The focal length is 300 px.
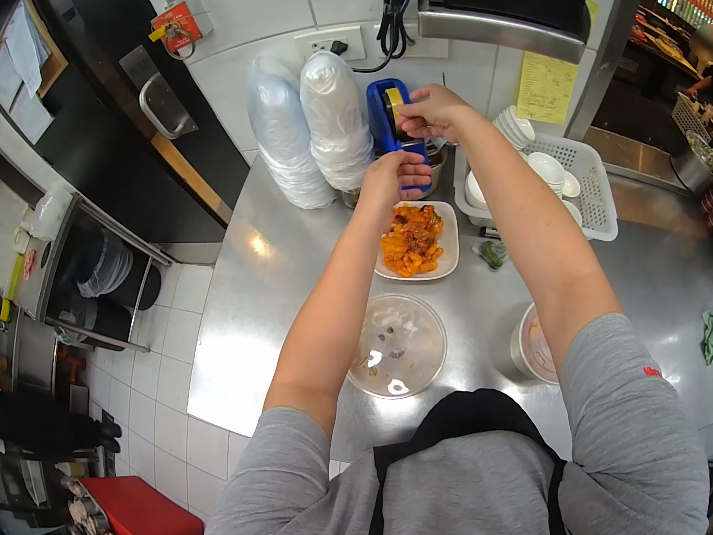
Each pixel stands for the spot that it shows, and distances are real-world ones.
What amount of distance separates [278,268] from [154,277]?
62.40 inches

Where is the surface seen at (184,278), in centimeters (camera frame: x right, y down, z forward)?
(-109.1, 6.1, 165.5)

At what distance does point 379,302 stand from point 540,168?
34.6 centimetres

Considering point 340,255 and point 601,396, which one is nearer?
point 601,396

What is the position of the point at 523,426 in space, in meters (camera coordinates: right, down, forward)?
(0.152, 0.147, 0.214)

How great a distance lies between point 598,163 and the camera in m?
0.422

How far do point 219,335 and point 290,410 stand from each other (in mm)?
367

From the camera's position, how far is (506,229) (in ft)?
0.864

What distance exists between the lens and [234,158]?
0.746m

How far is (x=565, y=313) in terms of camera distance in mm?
194

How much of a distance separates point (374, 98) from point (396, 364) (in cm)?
42.1

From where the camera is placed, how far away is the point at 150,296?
1.612m

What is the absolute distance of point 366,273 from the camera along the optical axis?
330 millimetres

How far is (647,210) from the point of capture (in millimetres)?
460

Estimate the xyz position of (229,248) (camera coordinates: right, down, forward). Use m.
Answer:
(-0.276, -0.042, 0.607)

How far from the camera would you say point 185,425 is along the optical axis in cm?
134.5

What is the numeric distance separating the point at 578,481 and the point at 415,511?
115 millimetres

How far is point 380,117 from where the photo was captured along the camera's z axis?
44.3 centimetres

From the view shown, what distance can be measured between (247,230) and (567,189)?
0.696 meters
